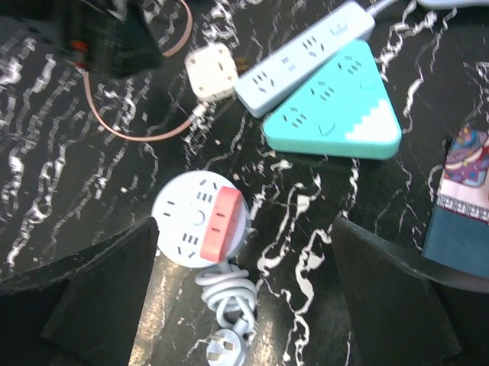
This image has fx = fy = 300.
Is the round white socket hub inside a full-height crop that spans from the image's right edge to the gripper? Return JSON. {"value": "no"}
Suppose the robot is aiming for the teal triangular power strip but is positioned above the round white socket hub by mistake. To fix this, should it move right or left? Return JSON. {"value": "right"}
With the picture turned half a revolution, where would the gripper lie relative to the teal triangular power strip, right or left? Return JSON. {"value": "right"}
